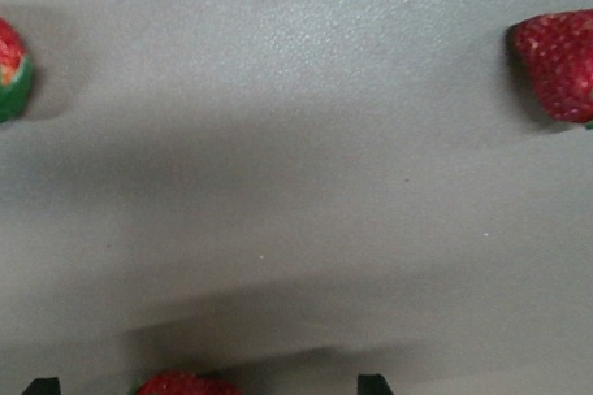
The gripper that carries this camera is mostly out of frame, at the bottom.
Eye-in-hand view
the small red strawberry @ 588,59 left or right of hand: Right
